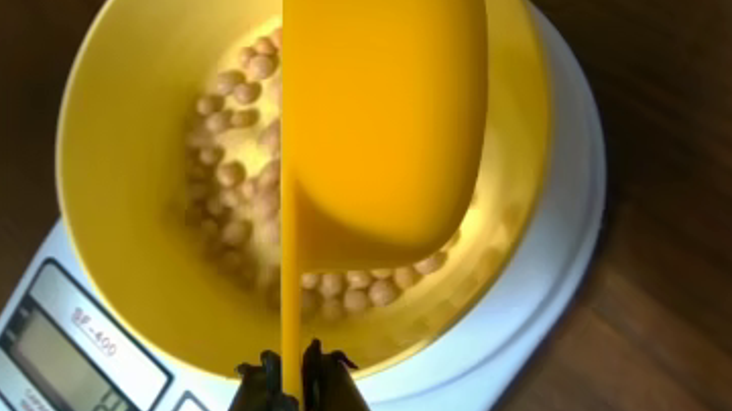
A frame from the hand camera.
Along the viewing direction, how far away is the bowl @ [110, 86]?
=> ~16.9 cm
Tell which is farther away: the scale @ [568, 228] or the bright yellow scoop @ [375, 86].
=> The scale
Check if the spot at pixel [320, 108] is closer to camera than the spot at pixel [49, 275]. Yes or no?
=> Yes
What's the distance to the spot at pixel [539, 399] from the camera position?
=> ~20.6 cm
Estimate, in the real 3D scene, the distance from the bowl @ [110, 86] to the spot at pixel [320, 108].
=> ~10.0 cm
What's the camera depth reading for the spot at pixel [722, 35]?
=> ~21.3 cm
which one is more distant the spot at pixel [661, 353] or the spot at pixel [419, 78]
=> The spot at pixel [661, 353]
